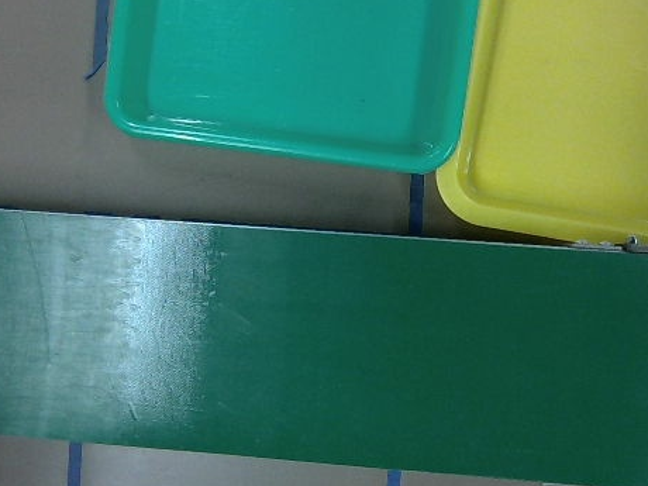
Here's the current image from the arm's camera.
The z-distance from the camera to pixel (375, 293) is 41.2 centimeters.
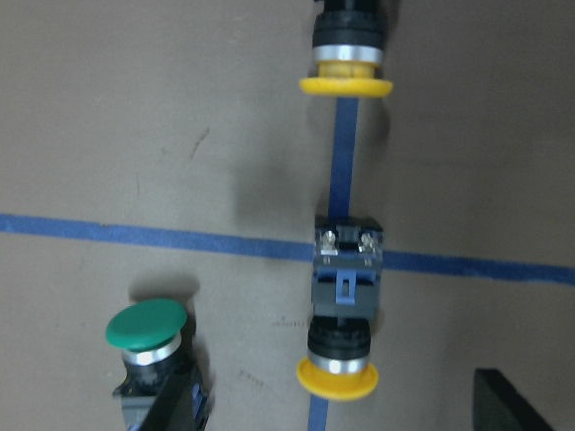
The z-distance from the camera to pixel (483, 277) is 22.6 centimeters.
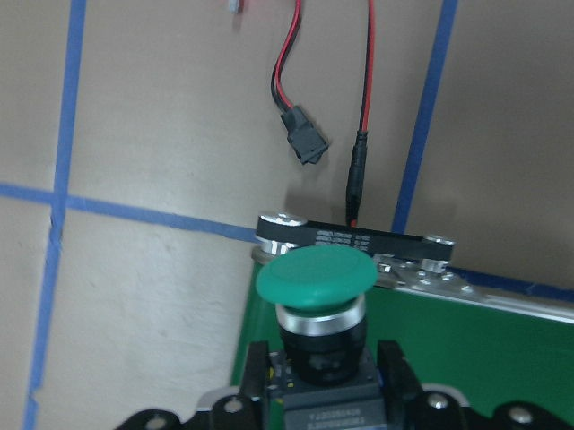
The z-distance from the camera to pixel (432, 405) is 10.9 centimeters.
